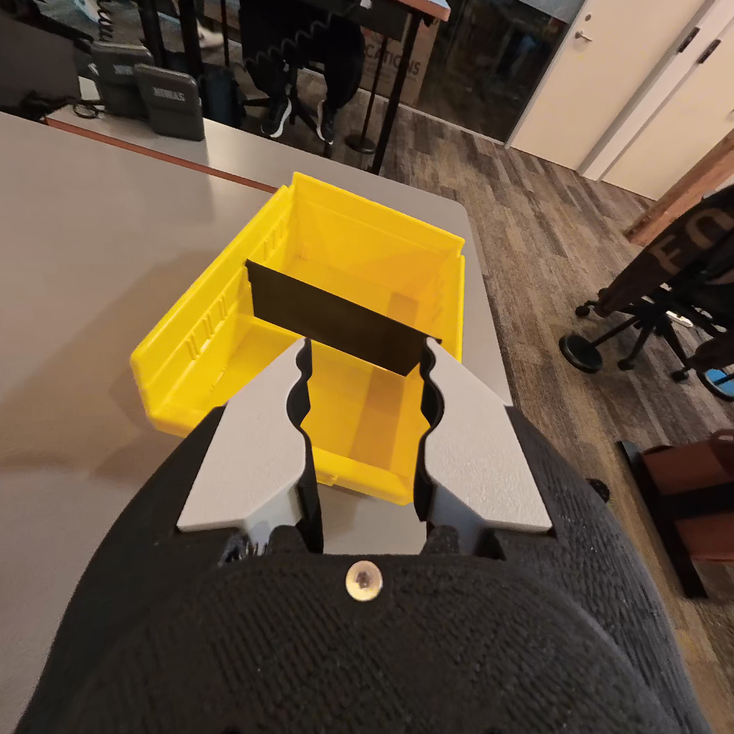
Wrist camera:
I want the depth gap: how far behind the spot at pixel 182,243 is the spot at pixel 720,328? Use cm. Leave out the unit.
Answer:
116.1
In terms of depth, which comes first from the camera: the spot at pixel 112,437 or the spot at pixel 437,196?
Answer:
spot at pixel 112,437
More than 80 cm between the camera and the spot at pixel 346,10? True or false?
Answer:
true
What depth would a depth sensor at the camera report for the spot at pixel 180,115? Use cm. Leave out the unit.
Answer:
47.3
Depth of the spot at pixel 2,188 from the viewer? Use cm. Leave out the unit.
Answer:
35.4
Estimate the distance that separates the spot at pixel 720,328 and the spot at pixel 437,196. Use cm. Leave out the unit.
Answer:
186.3
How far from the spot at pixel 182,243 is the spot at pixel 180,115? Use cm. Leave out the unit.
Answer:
25.7
